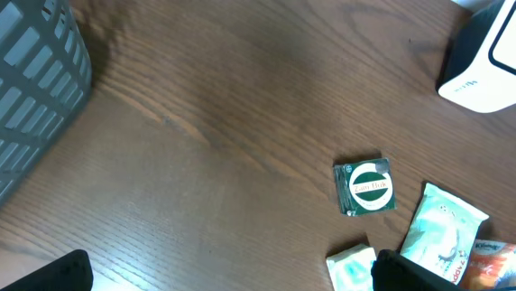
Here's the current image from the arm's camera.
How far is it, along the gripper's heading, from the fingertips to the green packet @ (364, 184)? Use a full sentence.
The remaining forward travel before the fingers are even with the green packet @ (364, 184) is 22.8 cm.
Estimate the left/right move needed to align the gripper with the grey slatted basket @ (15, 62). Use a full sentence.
For the fingers to line up with the grey slatted basket @ (15, 62), the hand should shift 13.4 cm left.
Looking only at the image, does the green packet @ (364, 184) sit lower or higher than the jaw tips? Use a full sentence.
The green packet @ (364, 184) is higher in the image.
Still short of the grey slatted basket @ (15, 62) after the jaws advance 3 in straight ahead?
Yes
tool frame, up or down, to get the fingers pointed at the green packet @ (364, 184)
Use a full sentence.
In the end effector's frame, the vertical direction toward the green packet @ (364, 184) is down.
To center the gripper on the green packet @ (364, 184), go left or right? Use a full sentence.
Measured against the claw, the green packet @ (364, 184) lies right.
